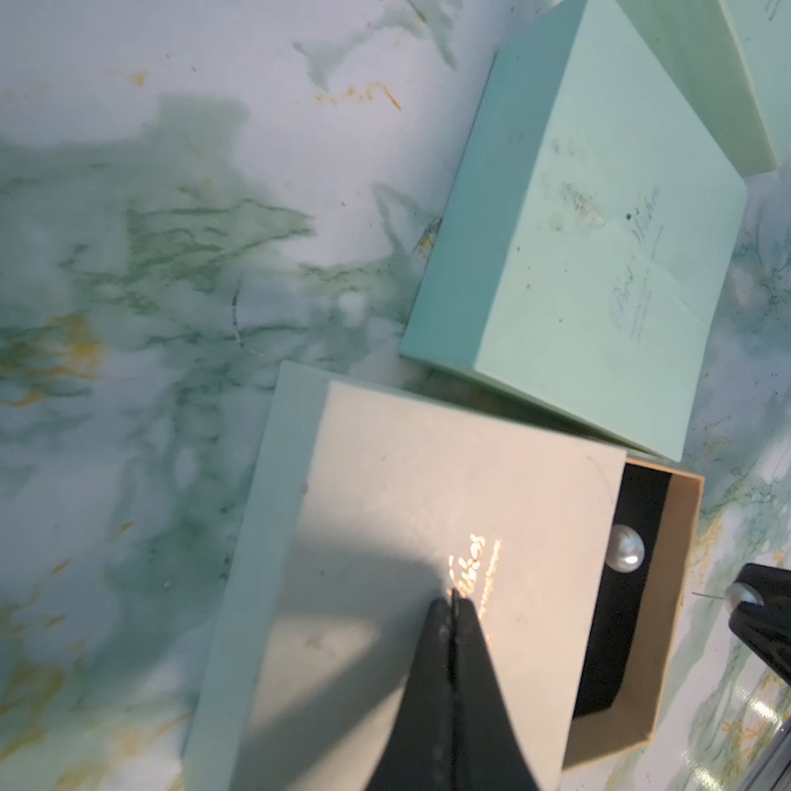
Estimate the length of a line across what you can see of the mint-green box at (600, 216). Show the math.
True size ≈ 9.2 cm
Edge pixels: (539, 404), (654, 55)
Apparent size = √((654 − 539)² + (404 − 55)²) = 367 px
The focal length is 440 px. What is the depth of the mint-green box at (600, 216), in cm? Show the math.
Distance from the camera = focal length × true size ÷ apparent size = 440 × 9.2 ÷ 367 = 11.0 cm
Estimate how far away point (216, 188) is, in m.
0.096
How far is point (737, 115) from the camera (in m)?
0.155
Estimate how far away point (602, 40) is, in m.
0.106
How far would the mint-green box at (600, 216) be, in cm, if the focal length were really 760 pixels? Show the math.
Distance from the camera = focal length × true size ÷ apparent size = 760 × 9.2 ÷ 367 = 19.1 cm
